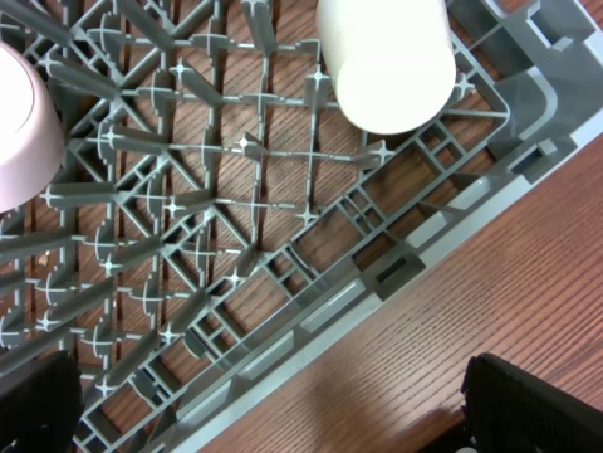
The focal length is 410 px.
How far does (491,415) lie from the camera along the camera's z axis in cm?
8.8

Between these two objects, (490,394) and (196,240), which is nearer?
(490,394)

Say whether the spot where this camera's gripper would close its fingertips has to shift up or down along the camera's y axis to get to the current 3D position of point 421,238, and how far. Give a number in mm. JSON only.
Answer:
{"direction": "up", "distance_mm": 28}

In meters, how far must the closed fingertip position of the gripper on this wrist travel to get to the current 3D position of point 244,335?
0.233

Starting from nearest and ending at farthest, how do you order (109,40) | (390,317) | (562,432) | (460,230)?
1. (562,432)
2. (460,230)
3. (109,40)
4. (390,317)

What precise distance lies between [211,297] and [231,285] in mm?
18

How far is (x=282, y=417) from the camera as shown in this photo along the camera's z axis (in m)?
0.334

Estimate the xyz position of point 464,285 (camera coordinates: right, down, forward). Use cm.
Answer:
(12.5, 4.5, 32.5)

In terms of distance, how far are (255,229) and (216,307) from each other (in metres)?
0.068

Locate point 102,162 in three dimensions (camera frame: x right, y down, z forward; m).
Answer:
(-0.155, -0.049, 0.305)

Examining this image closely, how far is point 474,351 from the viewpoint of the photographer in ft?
1.085

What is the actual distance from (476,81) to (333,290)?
17.5 centimetres

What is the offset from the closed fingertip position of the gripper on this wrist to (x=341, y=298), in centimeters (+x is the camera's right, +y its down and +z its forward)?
(3.0, 0.8, 15.0)

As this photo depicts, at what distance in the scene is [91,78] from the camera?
249mm

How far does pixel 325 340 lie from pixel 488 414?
0.451 ft

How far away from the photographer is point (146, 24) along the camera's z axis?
24.3 cm

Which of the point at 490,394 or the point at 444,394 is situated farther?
the point at 444,394

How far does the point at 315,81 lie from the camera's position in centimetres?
21.4

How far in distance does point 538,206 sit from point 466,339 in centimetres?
11.4

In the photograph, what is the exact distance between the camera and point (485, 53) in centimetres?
28.5

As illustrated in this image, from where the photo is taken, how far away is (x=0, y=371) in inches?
9.33

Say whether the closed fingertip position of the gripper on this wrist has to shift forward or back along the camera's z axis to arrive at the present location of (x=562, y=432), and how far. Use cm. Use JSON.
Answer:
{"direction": "back", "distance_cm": 2.6}

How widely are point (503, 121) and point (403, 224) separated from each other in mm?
97

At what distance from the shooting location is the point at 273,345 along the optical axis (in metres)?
0.262

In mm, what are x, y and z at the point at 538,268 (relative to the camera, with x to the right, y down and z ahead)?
(180, 32, 324)

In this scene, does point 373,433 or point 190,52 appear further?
point 373,433

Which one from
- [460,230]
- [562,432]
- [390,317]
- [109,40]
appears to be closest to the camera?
[562,432]
